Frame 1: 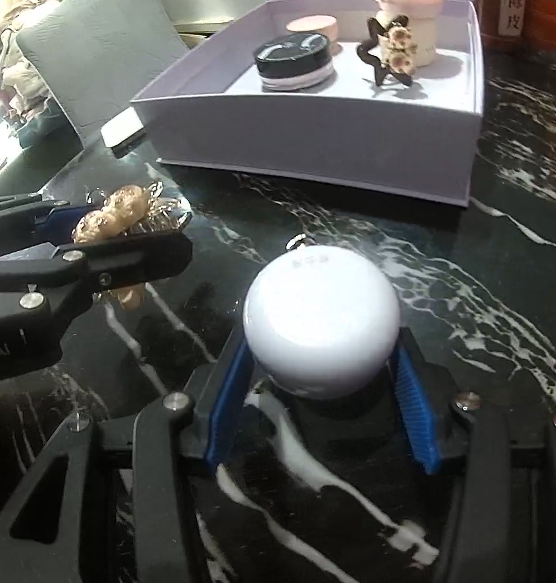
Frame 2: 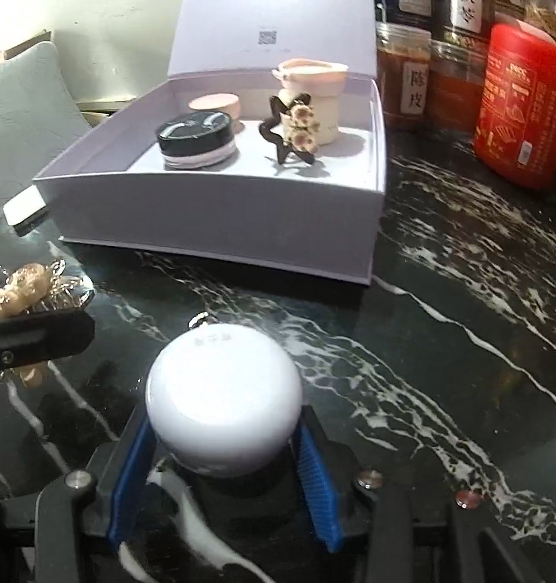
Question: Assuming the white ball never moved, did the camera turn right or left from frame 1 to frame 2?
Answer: Right

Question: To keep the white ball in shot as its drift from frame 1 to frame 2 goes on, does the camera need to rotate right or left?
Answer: Left

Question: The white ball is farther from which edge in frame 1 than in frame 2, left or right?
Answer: Left

